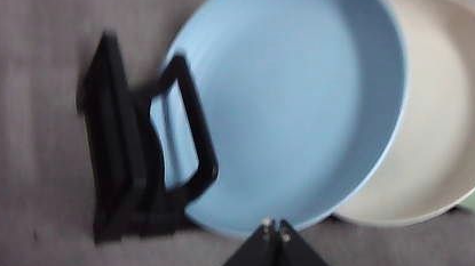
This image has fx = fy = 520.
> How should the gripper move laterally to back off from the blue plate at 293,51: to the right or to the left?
Left
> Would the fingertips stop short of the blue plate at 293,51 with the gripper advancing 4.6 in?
Yep
